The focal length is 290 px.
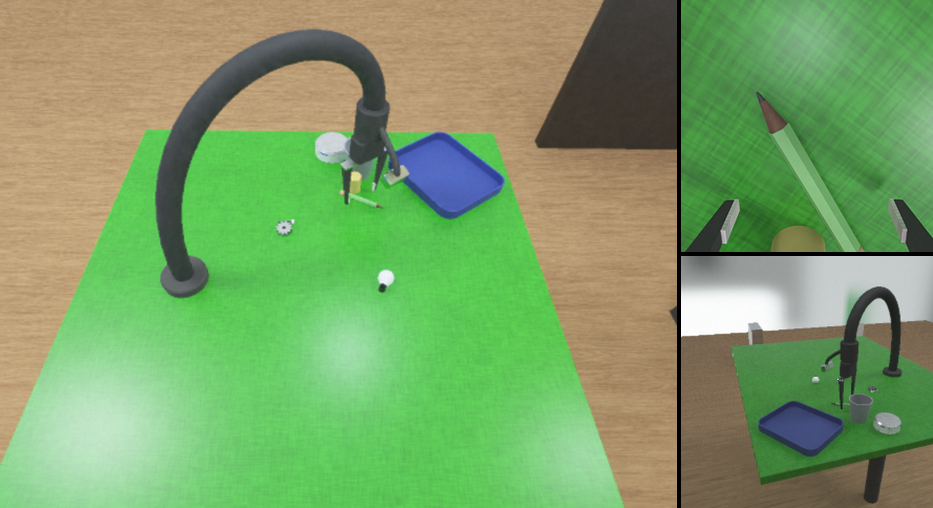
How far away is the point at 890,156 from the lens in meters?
0.143

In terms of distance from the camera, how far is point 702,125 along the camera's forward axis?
137 millimetres

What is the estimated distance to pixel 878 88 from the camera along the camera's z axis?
0.130m

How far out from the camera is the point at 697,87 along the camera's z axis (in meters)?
0.130

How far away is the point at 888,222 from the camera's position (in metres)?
0.158

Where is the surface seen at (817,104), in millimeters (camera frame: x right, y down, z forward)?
(5, -10, 133)

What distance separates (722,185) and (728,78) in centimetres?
5.6

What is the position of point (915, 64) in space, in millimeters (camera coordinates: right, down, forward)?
(48, -27, 127)

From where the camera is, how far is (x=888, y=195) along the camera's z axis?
0.497 ft

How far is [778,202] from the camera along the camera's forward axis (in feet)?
0.501

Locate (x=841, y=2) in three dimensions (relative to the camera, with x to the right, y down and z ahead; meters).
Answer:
(0.014, -0.051, 0.117)

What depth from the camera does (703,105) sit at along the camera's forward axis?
0.133 meters

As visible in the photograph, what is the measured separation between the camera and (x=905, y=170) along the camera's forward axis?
0.480ft
